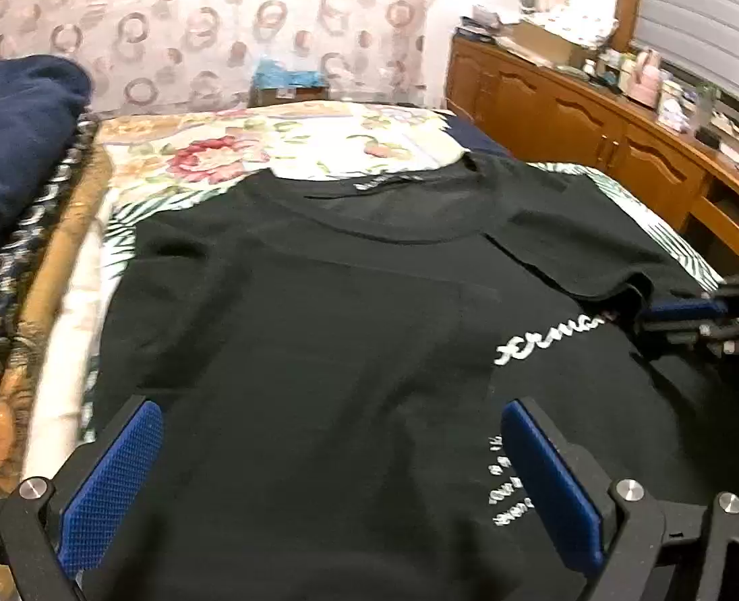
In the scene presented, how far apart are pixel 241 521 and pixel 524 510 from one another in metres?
0.118

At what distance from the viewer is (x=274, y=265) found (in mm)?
242

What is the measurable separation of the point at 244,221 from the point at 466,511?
8.72 inches

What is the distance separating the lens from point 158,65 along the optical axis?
1529 millimetres

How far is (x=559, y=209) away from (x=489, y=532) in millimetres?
294

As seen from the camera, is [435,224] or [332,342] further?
[435,224]

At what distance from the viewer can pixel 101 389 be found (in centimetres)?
15.9

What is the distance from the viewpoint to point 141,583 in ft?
0.358

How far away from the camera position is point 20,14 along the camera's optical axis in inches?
40.60

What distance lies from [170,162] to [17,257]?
90.9cm

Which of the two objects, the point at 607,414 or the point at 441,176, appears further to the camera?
the point at 441,176

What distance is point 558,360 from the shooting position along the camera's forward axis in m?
0.223

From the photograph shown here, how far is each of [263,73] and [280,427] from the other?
6.441 feet

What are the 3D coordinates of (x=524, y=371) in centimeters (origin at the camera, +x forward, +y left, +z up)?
(21.5, -8.5, -3.9)

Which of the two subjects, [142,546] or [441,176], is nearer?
[142,546]

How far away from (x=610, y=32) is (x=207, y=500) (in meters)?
2.153

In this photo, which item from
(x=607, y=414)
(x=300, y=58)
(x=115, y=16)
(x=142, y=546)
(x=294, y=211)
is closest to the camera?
(x=142, y=546)

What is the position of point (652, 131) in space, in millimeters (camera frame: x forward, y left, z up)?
(1091, -978, 554)

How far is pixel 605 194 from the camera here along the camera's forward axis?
38.3 centimetres

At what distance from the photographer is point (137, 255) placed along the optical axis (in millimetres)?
233

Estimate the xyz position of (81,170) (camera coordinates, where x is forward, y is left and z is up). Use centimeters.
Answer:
(21.7, 18.8, 8.5)

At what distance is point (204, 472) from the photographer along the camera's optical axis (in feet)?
0.486

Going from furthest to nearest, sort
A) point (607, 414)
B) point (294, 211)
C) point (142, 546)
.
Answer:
point (294, 211) → point (607, 414) → point (142, 546)
